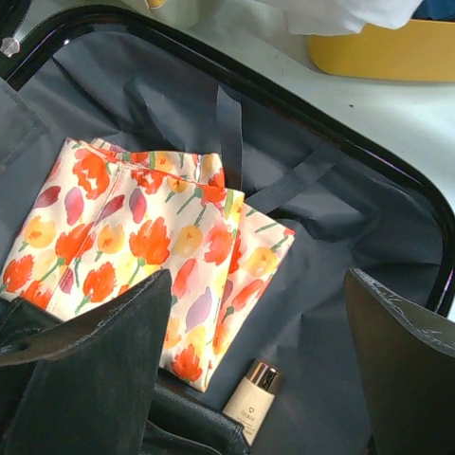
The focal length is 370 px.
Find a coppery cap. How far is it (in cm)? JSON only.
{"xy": [264, 375], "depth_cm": 34.6}
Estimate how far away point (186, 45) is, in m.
0.325
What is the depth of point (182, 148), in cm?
37.5
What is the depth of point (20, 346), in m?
0.076
